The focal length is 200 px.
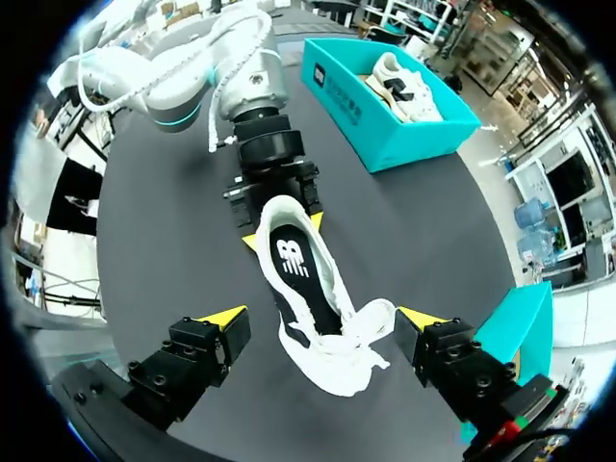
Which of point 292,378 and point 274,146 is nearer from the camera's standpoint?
point 274,146

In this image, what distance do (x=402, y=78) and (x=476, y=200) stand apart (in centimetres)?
37.1

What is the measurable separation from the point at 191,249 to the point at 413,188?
44.1 centimetres

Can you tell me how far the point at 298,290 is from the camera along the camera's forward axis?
0.881 feet

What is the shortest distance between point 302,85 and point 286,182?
1.218ft

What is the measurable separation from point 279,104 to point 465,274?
458 millimetres

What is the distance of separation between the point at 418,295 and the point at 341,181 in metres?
0.25

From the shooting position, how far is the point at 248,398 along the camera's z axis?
0.780 ft

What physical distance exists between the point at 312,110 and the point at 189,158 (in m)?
0.30

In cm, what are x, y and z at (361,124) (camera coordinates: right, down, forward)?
(7.0, -20.6, 32.7)

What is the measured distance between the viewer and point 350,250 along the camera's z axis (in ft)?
1.08

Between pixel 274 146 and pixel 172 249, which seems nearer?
pixel 274 146

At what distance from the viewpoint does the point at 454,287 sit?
33.8cm

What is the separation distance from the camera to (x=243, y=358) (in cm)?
25.9

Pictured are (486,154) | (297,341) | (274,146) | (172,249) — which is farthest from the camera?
(486,154)

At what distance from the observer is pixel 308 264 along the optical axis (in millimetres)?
276

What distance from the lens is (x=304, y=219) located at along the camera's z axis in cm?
24.4

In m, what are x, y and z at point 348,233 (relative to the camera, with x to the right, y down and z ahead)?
(0.043, -0.006, 0.336)

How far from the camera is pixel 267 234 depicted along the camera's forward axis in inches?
8.95

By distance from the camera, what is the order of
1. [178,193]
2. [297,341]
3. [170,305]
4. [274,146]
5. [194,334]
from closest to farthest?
1. [194,334]
2. [274,146]
3. [297,341]
4. [170,305]
5. [178,193]

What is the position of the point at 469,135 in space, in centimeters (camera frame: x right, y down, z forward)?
(35.9, -25.0, 35.5)

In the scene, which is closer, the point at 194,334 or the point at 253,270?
the point at 194,334

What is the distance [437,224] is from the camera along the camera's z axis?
369 millimetres
